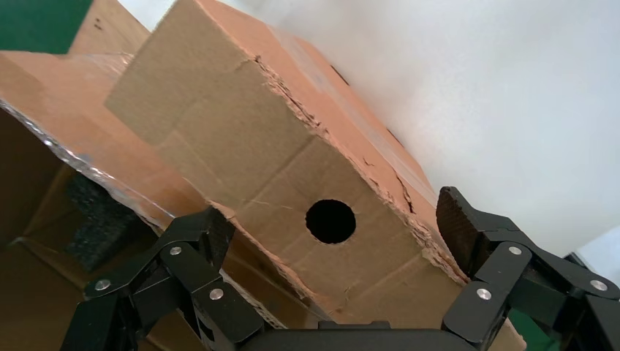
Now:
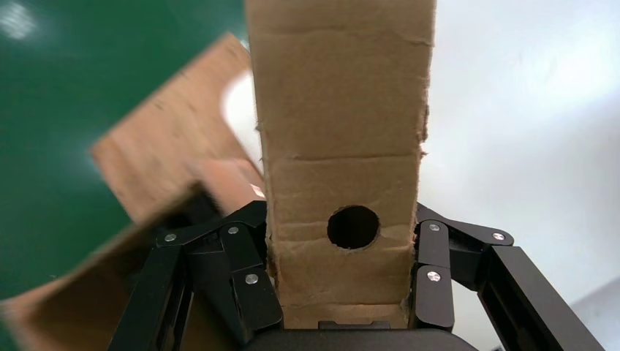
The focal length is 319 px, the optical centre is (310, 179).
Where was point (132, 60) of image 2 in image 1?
out of view
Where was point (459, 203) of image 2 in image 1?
[491, 61]
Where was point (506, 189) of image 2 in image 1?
[573, 16]
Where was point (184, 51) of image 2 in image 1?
out of view
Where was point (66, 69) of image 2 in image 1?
out of view
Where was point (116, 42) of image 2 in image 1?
out of view
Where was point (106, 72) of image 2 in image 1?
out of view
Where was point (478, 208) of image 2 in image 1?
[524, 61]
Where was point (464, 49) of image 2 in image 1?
out of view
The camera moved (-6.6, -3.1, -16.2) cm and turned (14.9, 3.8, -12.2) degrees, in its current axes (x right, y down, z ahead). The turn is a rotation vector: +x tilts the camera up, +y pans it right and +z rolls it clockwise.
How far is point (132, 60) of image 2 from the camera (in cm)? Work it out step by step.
Same point in image 1: out of view, so can't triangulate
Estimated depth ≈ 49.0 cm
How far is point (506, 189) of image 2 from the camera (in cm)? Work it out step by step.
Same point in image 1: (573, 16)
Lens distortion: small
Corrected for the turn = (573, 16) rotated by (-14.9, -3.8, 12.2) degrees = (540, 163)
Disparity in x = 540 - 506 = 34 px
Pixels from centre = 540 - 310 = 230 px
Depth = (focal length · move right - pixels from centre · move ahead) / disparity = (319 · (-6.6) - 230 · (-16.2)) / 34 = (-2105.4 - (-3726)) / 34 = 1620.6 / 34 = 47.7 cm
